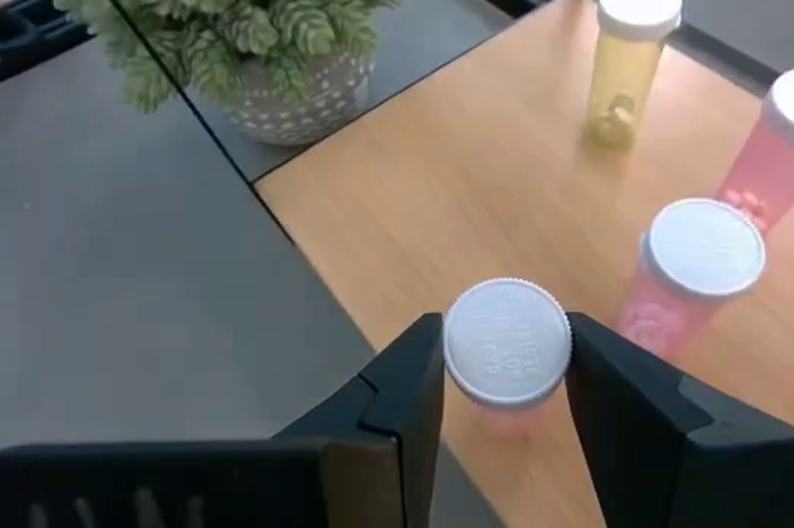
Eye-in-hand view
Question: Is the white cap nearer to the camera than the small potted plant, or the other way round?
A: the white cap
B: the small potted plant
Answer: A

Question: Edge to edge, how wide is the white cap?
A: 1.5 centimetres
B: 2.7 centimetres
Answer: B

